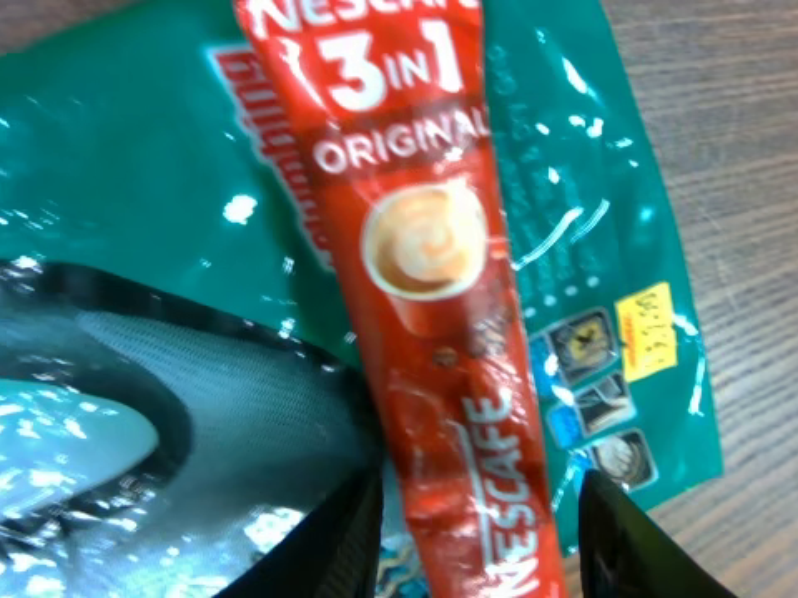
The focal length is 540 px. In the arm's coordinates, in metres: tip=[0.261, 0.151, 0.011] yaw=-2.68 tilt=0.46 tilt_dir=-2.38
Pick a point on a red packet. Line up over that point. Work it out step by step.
Red packet: pixel (373, 60)
Going straight down, the gripper lands at: (474, 488)
Offset right in the picture ≈ -0.013 m
Offset up in the picture ≈ 0.071 m
Picture right, in the arm's axes = (cos(yaw), sin(yaw)) = (cos(-2.68), sin(-2.68)) = (-0.895, -0.445)
Picture up, in the arm's axes = (-sin(yaw), cos(yaw)) = (0.445, -0.895)
Move = offset right × picture right + offset up × picture up = -0.013 × (-0.895, -0.445) + 0.071 × (0.445, -0.895) = (0.043, -0.058) m
Goal = tip + move = (0.261, 0.151) + (0.043, -0.058) = (0.304, 0.093) m
Distance to move = √(0.043² + (-0.058)²) = 0.072 m
Lined up to begin with (within 0.02 m)? 0.072 ≥ 0.02, so no
